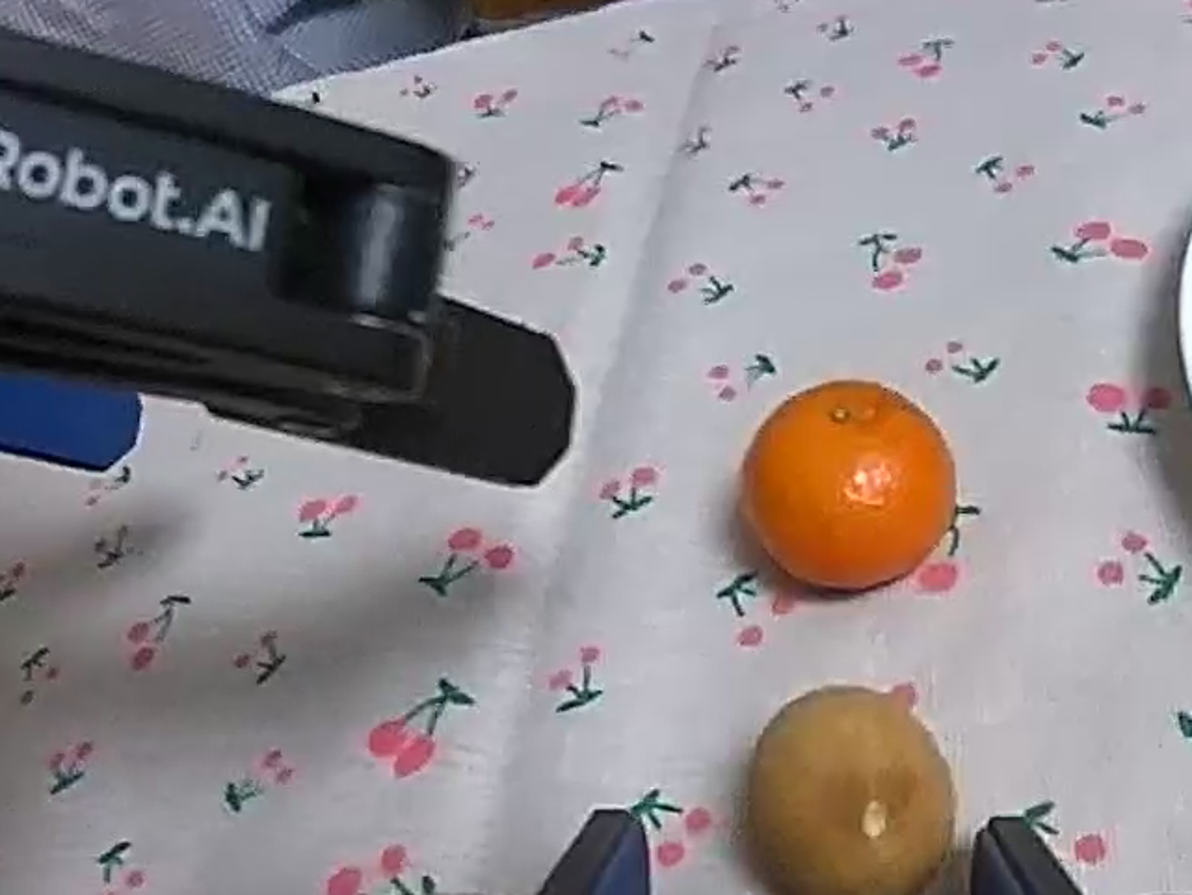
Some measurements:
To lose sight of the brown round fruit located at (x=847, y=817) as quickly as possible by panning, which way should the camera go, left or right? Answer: left
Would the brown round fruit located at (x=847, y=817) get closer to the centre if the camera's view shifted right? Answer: yes
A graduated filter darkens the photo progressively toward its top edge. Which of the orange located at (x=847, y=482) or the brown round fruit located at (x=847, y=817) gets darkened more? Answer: the orange
